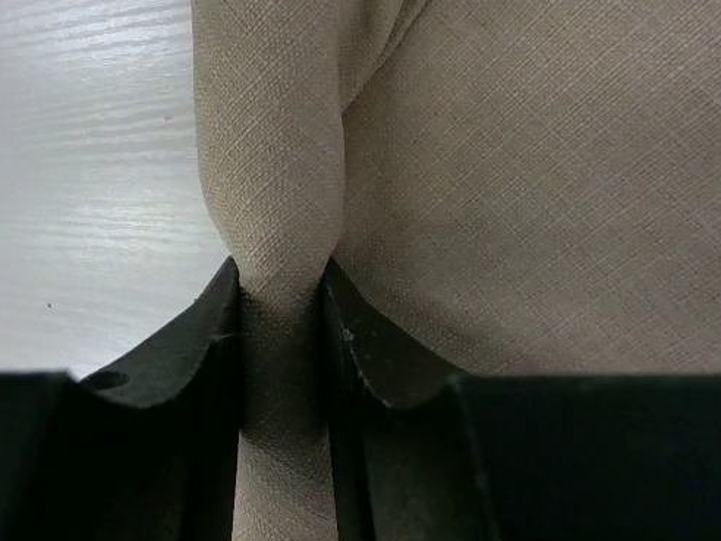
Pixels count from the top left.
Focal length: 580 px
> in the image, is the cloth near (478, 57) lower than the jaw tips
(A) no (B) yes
(A)
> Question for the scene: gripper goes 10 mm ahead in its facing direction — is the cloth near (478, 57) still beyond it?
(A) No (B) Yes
(B)
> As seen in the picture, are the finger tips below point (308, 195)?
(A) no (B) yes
(B)
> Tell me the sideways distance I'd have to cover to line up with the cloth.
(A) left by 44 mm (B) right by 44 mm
(B)
